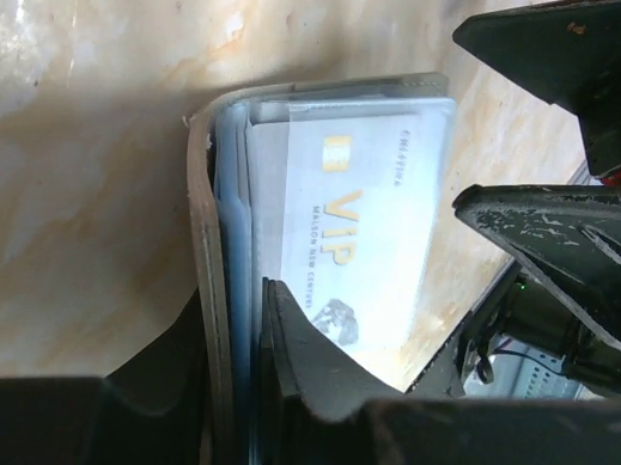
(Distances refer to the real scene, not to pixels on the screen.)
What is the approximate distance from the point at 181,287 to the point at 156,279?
0.040 feet

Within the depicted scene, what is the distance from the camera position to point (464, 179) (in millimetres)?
334

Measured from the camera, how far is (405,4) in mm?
200

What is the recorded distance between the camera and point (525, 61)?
23.7 cm

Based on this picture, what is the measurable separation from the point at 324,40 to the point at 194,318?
103mm

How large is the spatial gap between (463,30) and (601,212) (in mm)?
105

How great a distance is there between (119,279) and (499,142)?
302 mm

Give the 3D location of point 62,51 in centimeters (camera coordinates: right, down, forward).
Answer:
(-5.0, -3.7, 9.8)

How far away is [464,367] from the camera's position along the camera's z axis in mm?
501

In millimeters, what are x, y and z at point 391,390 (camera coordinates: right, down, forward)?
(12, 24, 82)

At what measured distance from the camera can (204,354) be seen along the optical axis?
3.77 inches

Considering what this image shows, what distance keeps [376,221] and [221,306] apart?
0.294 ft

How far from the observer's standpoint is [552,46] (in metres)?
0.229

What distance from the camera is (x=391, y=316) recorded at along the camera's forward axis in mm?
200

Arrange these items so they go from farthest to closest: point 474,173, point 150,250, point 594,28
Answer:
point 474,173, point 594,28, point 150,250

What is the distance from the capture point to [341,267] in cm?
18.0

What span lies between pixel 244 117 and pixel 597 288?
0.456 ft

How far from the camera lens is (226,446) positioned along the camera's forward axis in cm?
9.3

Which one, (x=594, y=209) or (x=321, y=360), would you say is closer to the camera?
(x=321, y=360)

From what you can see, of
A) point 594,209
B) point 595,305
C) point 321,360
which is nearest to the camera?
point 321,360

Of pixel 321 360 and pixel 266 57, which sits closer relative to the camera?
pixel 321 360

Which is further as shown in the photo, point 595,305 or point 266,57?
point 595,305

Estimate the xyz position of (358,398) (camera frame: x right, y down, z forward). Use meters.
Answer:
(0.007, 0.024, 0.077)
